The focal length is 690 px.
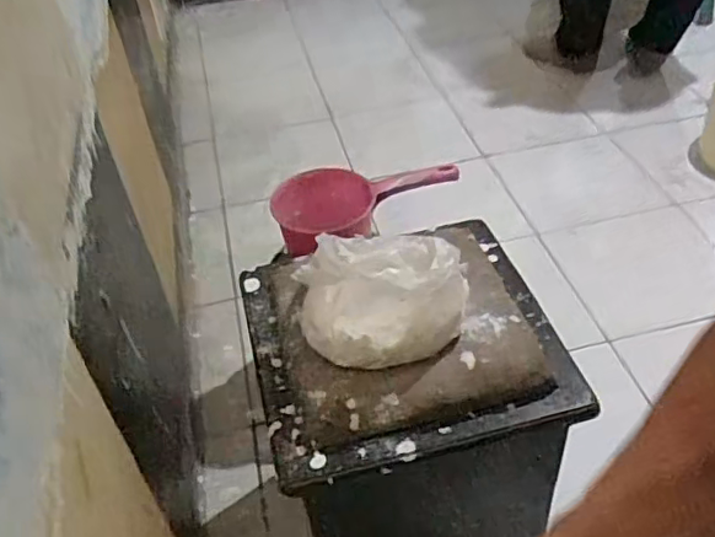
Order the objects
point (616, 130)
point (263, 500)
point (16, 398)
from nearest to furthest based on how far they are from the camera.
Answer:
1. point (16, 398)
2. point (263, 500)
3. point (616, 130)

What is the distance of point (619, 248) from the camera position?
1.340 metres

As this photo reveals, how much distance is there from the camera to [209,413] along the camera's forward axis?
104.3 cm

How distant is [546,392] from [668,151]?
108.8cm

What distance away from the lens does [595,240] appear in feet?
4.409

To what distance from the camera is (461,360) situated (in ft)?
2.003

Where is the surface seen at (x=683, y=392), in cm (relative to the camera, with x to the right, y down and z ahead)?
(14.7, 5.6, 30.6)

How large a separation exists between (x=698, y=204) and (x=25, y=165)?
1.233 m

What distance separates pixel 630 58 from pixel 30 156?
1671 millimetres

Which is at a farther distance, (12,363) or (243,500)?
(243,500)

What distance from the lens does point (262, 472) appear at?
0.989 m

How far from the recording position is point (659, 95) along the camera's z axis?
1.899 m

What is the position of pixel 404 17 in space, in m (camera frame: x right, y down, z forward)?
(0.144, -0.757, 2.125)

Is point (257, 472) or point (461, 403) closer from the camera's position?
point (461, 403)

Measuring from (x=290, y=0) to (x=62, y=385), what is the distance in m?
1.657

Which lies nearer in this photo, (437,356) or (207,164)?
(437,356)

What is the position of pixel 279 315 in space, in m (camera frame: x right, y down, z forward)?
(-0.080, 0.048, 0.710)

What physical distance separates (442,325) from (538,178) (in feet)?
2.940

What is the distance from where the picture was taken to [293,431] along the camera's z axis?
61.2cm

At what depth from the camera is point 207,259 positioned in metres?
1.346

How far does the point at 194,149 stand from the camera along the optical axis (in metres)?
1.624

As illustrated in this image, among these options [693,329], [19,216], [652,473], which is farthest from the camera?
[693,329]

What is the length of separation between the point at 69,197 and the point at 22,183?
11.6cm
